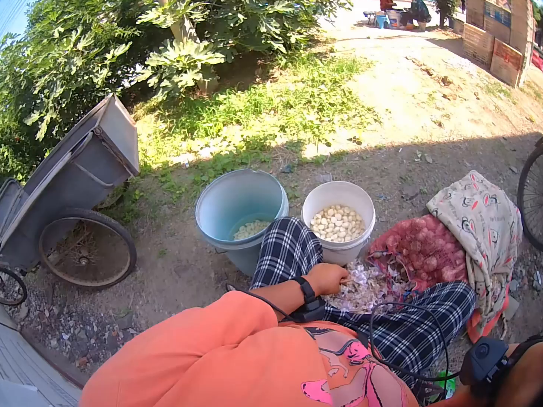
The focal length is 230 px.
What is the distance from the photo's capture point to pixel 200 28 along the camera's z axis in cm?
198.6

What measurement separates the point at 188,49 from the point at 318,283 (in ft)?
5.26

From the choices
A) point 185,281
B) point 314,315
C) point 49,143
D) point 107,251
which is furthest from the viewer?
point 49,143

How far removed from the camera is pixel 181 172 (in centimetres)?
144.0

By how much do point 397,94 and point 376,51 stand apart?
0.92 metres

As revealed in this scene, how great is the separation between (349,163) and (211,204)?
809 mm

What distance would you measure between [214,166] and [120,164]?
0.68m

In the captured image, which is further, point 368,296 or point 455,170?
point 455,170

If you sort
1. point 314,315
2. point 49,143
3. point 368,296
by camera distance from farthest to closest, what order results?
point 49,143
point 368,296
point 314,315

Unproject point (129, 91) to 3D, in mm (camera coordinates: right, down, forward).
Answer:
(-1997, -1583, 2523)

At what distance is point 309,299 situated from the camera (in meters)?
0.44

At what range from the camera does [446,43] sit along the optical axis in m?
1.84

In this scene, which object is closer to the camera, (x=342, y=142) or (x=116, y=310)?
(x=116, y=310)

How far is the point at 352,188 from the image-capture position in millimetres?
785

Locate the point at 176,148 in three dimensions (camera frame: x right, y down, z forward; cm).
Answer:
(-71.3, -41.1, 159.8)

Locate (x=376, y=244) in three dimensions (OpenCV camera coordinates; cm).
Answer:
(43.0, 17.1, 86.0)

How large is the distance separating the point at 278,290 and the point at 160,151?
159.7 cm

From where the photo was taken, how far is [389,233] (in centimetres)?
87.7

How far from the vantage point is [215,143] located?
1.58 m

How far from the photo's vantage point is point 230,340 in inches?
9.83

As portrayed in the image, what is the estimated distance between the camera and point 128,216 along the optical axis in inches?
51.00

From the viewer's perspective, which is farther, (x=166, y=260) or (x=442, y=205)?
(x=166, y=260)

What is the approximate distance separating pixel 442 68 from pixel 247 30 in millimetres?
2016
